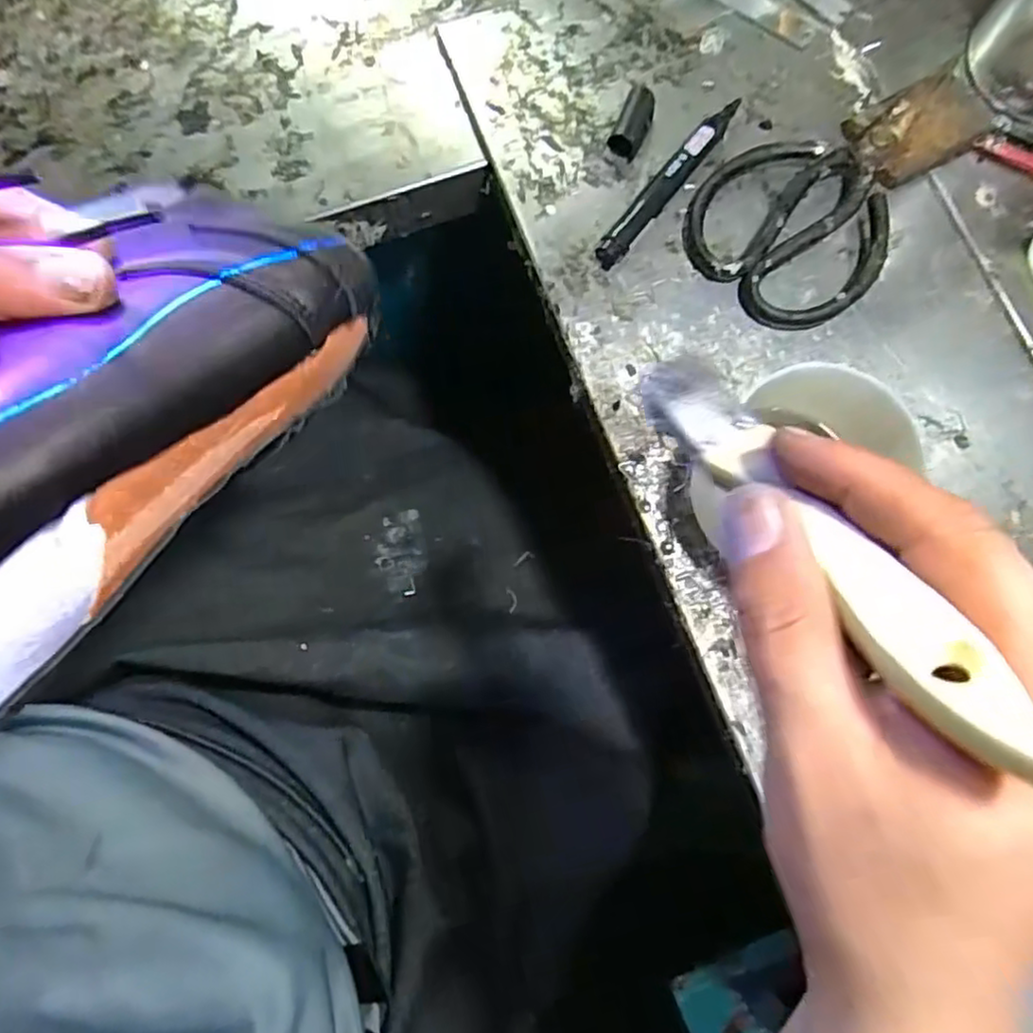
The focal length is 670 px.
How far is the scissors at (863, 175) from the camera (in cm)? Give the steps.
Edge pixels: (703, 277), (990, 113)
Real span parallel to the image plane ~ 18.9 cm
Apparent span = sqrt((990 - 703)**2 + (277 - 113)**2) = 331 px
Depth = focal length * real span / apparent span = 670 * 18.9 / 331 = 38.3 cm
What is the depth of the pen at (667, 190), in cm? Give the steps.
Edge pixels: (740, 98), (599, 265)
Real span parallel to the image plane ~ 12.5 cm
Apparent span = sqrt((740 - 599)**2 + (265 - 98)**2) = 219 px
Depth = focal length * real span / apparent span = 670 * 12.5 / 219 = 38.2 cm
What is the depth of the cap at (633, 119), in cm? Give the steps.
Edge pixels: (649, 88), (616, 157)
Real span parallel to the image plane ~ 4.4 cm
Apparent span = sqrt((649 - 616)**2 + (157 - 88)**2) = 76 px
Depth = focal length * real span / apparent span = 670 * 4.4 / 76 = 38.8 cm
